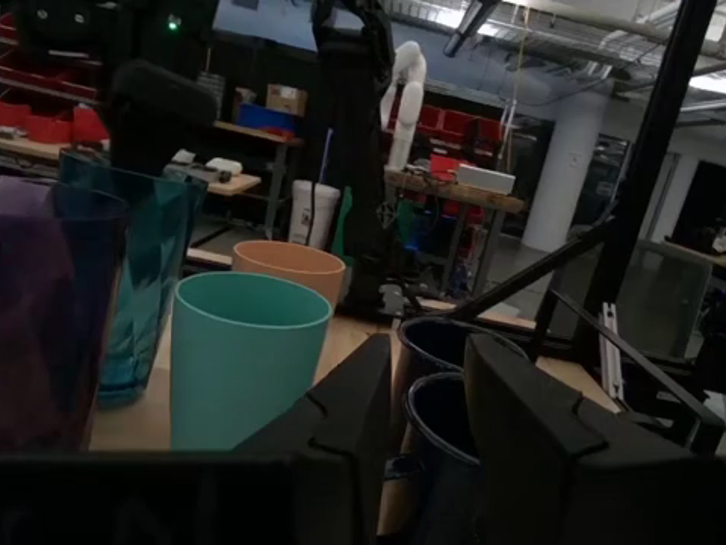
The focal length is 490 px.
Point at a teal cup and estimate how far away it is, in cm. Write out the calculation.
Position in the image: (248, 376)
Endpoints: (171, 361), (316, 361)
Apparent size = 316 - 171 = 145 px
Actual size ≈ 6.8 cm
Distance = focal length × actual size / apparent size = 490 × 6.8 / 145 = 23.0 cm
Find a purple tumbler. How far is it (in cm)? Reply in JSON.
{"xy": [14, 239], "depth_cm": 20.0}
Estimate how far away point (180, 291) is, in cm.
23.8
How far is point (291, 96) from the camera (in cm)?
347.9
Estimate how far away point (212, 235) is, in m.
3.560
